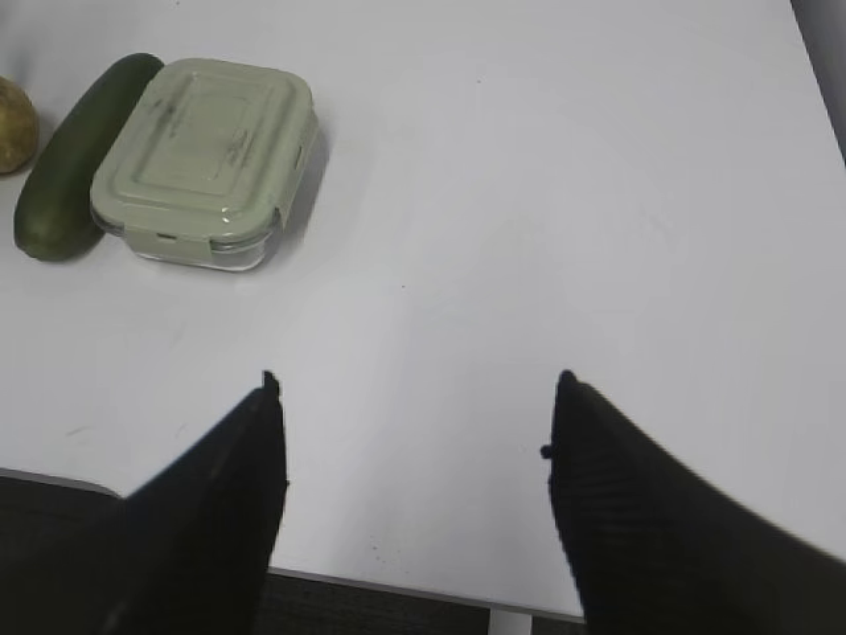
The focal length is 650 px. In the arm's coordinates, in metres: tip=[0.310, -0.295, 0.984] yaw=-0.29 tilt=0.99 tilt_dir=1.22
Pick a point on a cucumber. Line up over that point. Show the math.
Cucumber: pixel (54, 224)
Spot straight below the gripper: (372, 596)
Gap right in the picture ≈ -0.186 m
Gap up in the picture ≈ 0.192 m
Picture right, in the arm's axes = (cos(yaw), sin(yaw)) = (cos(-0.29), sin(-0.29)) = (0.958, -0.286)
Picture up, in the arm's axes = (-sin(yaw), cos(yaw)) = (0.286, 0.958)
Move = gap right × picture right + gap up × picture up = -0.186 × (0.958, -0.286) + 0.192 × (0.286, 0.958) = (-0.123, 0.237) m
New position = tip + move = (0.310, -0.295) + (-0.123, 0.237) = (0.187, -0.058) m
Distance to move = √((-0.123)² + 0.237²) = 0.267 m
Lined up to begin with (within 0.02 m)? 0.267 ≥ 0.02, so no
